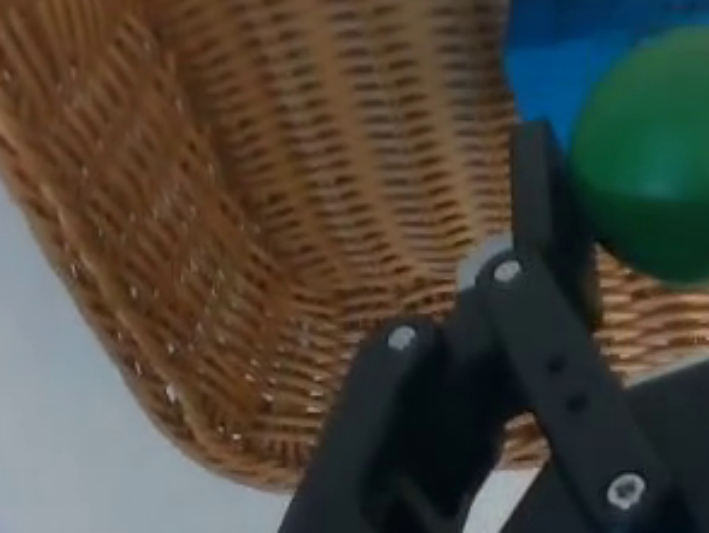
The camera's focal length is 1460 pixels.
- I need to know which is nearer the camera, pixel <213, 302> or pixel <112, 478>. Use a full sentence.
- Between pixel <213, 302> and pixel <112, 478>, the one that comes first in depth is pixel <213, 302>.
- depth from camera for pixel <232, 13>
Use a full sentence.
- From the viewpoint of this photo, pixel <232, 13> is 38.2 centimeters away.
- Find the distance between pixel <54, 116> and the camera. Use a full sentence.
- The image puts pixel <54, 116> at a depth of 36.2 centimeters.
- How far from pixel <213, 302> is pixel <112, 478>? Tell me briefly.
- Straight-line distance, pixel <112, 478> to pixel <213, 302>: 15.7 centimeters.
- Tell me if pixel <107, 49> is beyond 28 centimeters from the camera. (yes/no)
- yes
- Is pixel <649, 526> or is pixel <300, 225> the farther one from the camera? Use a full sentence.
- Comparing how far pixel <649, 526> and pixel <300, 225> are from the camera, the farther is pixel <300, 225>.
